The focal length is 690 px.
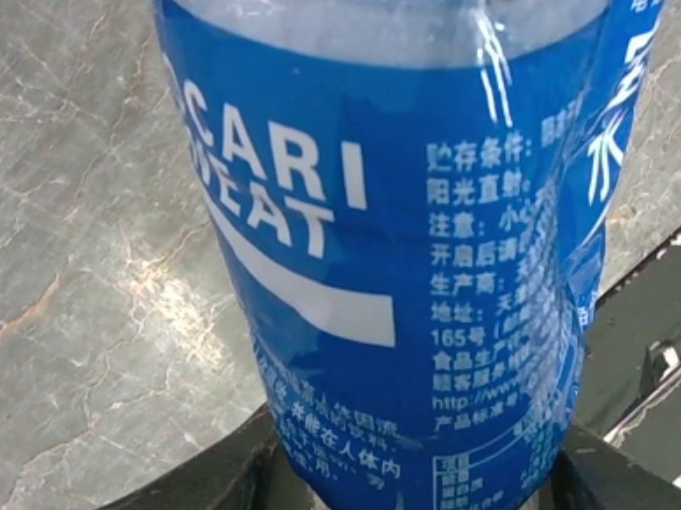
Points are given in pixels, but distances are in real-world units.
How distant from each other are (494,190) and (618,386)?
0.340 meters

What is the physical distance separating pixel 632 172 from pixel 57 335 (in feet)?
0.955

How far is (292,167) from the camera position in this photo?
59 millimetres

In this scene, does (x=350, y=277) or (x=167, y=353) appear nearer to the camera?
(x=350, y=277)

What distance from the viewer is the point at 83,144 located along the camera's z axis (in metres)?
0.318

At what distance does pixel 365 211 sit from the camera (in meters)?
0.059

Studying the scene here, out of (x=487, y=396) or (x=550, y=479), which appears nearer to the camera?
(x=487, y=396)

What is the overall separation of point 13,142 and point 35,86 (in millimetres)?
26

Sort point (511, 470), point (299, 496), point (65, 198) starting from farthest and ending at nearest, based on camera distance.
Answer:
point (65, 198) → point (299, 496) → point (511, 470)

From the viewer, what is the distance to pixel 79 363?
1.078 feet

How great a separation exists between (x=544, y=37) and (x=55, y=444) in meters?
0.333

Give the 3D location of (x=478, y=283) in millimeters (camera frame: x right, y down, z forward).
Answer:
(13, 3, 61)

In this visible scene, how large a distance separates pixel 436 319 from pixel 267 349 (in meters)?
0.023

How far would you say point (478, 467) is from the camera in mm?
77

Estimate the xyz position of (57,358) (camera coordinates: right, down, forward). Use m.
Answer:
(-0.128, 0.048, 0.327)

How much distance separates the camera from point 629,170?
0.345 meters

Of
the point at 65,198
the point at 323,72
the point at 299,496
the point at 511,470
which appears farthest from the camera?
the point at 65,198

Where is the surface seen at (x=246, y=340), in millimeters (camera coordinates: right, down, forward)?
(-44, 42, 335)

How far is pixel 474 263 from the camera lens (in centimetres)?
6.0

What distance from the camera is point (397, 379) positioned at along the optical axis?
6.8 centimetres

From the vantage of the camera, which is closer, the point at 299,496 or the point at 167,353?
the point at 299,496

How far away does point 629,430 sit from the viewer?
14.15 inches

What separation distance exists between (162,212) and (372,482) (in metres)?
0.263
